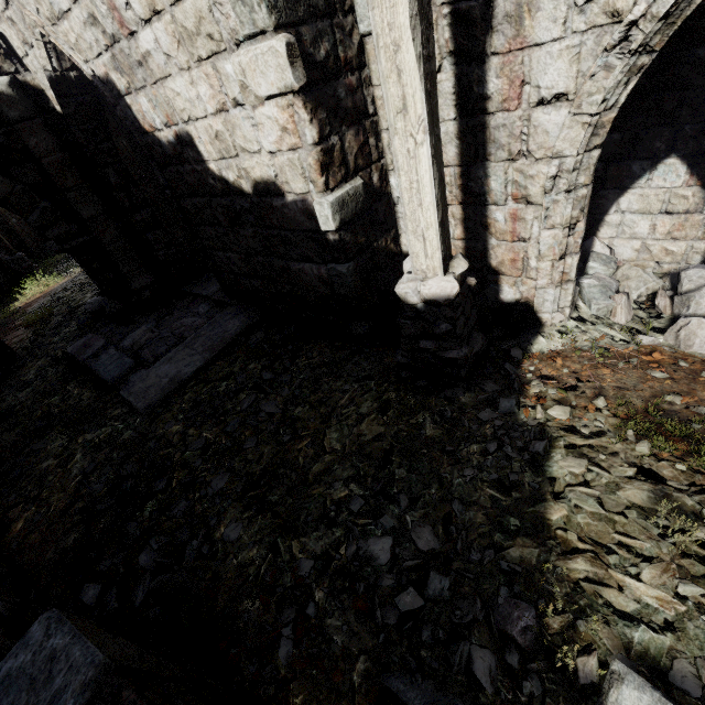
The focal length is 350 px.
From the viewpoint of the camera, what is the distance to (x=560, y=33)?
104 inches

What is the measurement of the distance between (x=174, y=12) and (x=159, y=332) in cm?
458

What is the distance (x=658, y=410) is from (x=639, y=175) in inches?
170

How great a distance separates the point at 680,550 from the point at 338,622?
2.09 meters

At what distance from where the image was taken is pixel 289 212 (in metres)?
3.91

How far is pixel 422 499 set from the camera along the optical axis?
2711 millimetres

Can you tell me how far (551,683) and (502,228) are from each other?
3702mm

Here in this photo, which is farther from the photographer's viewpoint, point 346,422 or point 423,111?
point 346,422

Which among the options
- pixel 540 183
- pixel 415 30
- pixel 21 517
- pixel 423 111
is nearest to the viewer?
pixel 415 30

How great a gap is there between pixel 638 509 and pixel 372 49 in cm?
446

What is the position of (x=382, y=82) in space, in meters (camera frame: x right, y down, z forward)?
(0.20, -1.76, 2.29)

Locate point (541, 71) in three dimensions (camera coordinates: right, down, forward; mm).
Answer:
(1514, -2255, 2824)

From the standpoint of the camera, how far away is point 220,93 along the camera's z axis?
11.3ft

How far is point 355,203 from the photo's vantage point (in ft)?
12.4

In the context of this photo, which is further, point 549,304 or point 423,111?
point 549,304

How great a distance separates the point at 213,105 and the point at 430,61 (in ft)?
8.03

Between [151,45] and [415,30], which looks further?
[151,45]

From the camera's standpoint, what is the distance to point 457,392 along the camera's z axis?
3543mm

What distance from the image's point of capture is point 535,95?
116 inches

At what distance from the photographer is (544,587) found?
2076 millimetres

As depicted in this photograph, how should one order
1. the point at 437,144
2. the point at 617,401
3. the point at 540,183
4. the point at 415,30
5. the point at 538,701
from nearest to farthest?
the point at 538,701 < the point at 415,30 < the point at 437,144 < the point at 617,401 < the point at 540,183

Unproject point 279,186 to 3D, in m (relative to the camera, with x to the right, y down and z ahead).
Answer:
(-0.79, -1.79, 3.81)

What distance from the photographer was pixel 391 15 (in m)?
2.05
